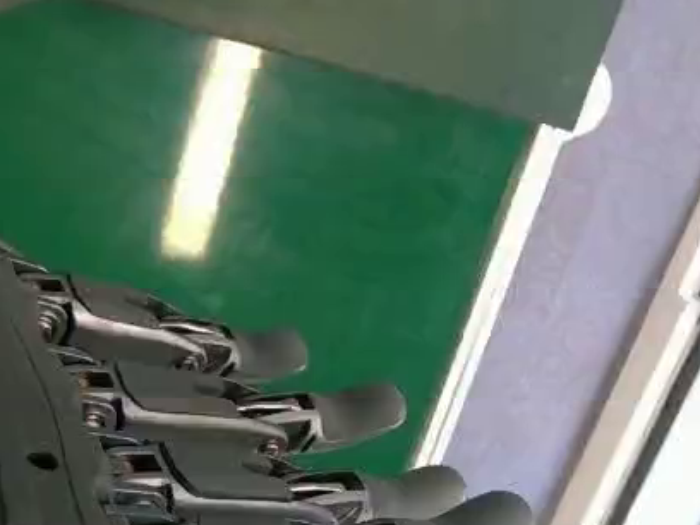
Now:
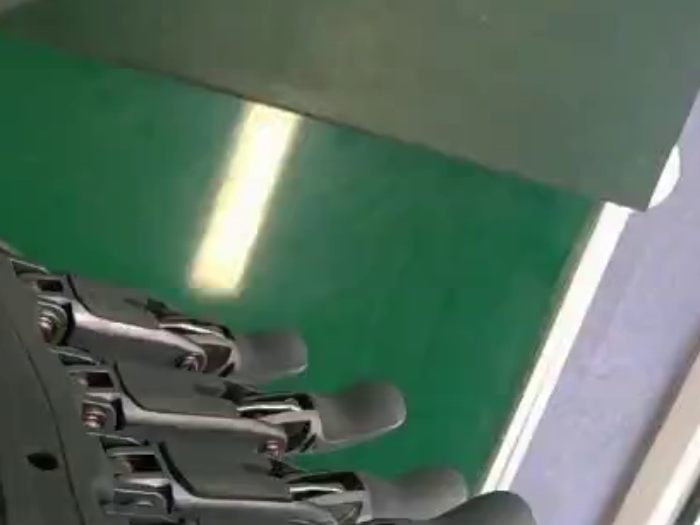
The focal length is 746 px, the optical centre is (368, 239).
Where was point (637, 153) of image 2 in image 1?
[562, 73]
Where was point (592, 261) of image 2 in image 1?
[531, 187]
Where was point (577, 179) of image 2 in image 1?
[506, 98]
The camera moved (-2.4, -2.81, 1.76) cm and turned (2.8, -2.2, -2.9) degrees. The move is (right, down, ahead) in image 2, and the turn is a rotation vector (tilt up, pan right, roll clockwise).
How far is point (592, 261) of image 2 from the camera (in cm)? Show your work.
Same point in image 1: (531, 187)
Lens distortion: small
Corrected for the turn = (531, 187) rotated by (-2.8, 2.2, 2.9) degrees = (562, 232)
Shift in x = 562 - 592 = -30 px
Pixels from centre = 562 - 368 = 194 px
Depth = (focal length * move right - pixels from centre * move ahead) / shift = (746 * (-2.4) - 194 * 1.76) / (-30) = (-1790.4 - 341.44) / (-30) = -2131.84 / (-30) = 71.1 cm
